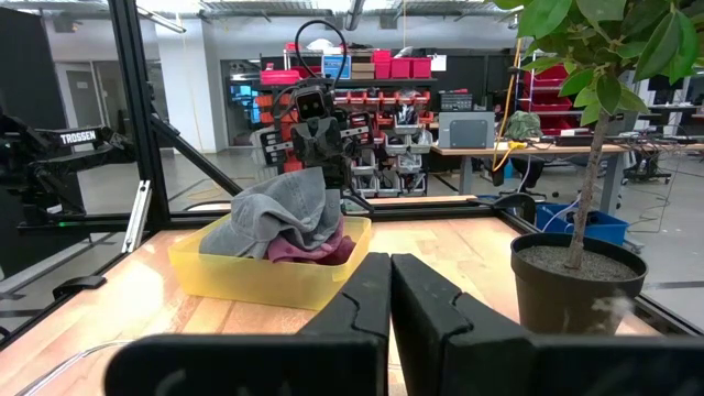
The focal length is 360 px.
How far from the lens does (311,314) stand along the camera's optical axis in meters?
0.44

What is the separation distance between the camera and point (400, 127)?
228.0cm

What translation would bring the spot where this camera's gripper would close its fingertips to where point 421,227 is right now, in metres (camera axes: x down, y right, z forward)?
(0.039, 0.130, 0.629)

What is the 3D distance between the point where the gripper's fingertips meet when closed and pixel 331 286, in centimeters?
33.2

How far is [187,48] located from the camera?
500.1 cm

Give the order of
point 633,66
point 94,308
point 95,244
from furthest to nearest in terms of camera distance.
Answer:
1. point 95,244
2. point 94,308
3. point 633,66

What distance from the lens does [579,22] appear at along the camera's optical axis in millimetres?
282

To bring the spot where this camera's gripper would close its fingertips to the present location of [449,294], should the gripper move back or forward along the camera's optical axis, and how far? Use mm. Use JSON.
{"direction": "back", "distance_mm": 38}

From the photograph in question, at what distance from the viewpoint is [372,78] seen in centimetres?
227.7

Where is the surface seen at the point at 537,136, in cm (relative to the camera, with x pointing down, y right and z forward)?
(-49.2, 144.3, 278.6)

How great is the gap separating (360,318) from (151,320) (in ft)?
1.54

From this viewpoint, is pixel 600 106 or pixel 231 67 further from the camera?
pixel 231 67

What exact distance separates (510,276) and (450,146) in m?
1.93

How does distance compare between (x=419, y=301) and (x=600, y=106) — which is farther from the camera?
(x=600, y=106)

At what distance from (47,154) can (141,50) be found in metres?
0.25

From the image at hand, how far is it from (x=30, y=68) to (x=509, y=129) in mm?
3446

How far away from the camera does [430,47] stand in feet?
16.01

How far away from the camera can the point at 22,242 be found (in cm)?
230.6

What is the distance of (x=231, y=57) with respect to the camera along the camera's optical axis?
5.11 meters

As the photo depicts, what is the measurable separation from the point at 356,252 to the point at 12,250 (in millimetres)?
2793

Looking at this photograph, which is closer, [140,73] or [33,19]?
[140,73]

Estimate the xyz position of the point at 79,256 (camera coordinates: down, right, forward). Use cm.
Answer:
(42.4, -202.5, 260.3)

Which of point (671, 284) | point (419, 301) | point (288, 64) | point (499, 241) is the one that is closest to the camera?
point (419, 301)

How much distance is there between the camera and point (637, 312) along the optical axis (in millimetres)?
439

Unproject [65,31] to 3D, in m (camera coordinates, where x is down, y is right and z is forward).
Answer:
(-1.993, -3.419, 4.181)

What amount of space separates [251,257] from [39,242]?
2.86 meters

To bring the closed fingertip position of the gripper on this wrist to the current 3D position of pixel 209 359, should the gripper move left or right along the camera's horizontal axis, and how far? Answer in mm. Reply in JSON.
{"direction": "left", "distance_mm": 24}
